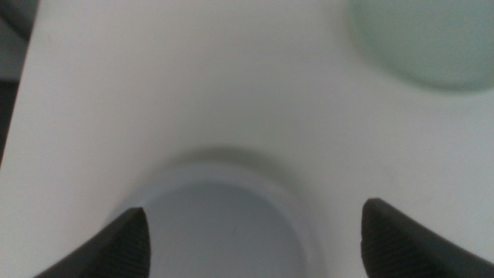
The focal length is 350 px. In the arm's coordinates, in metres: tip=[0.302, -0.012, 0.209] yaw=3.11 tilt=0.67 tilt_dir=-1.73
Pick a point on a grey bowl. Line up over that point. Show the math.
Grey bowl: pixel (225, 227)
Spot straight below the gripper: (234, 241)
Gap right in the image ≈ -0.007 m
Gap up in the image ≈ 0.011 m
Image right, in the arm's axes = (cos(yaw), sin(yaw)) = (cos(3.11), sin(3.11)) = (-1.000, 0.032)
Image up, in the arm's axes = (-sin(yaw), cos(yaw)) = (-0.032, -1.000)
Move = gap right × image right + gap up × image up = -0.007 × (-1.000, 0.032) + 0.011 × (-0.032, -1.000) = (0.007, -0.011) m
New position = tip + move = (0.302, -0.012) + (0.007, -0.011) = (0.309, -0.023) m
Length of the move = √(0.007² + (-0.011)²) = 0.013 m
Lined up already (within 0.02 m)? 0.013 < 0.02, so yes
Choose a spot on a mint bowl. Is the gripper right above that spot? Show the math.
Mint bowl: pixel (424, 38)
Spot straight below the gripper: (234, 241)
Gap right in the image ≈ 0.198 m
Gap up in the image ≈ 0.194 m
Image right, in the arm's axes = (cos(yaw), sin(yaw)) = (cos(3.11), sin(3.11)) = (-1.000, 0.032)
Image up, in the arm's axes = (-sin(yaw), cos(yaw)) = (-0.032, -1.000)
Move = gap right × image right + gap up × image up = 0.198 × (-1.000, 0.032) + 0.194 × (-0.032, -1.000) = (-0.204, -0.188) m
New position = tip + move = (0.302, -0.012) + (-0.204, -0.188) = (0.098, -0.200) m
Length of the move = √((-0.204)² + (-0.188)²) = 0.277 m
Lined up (within 0.02 m)? 0.277 ≥ 0.02, so no
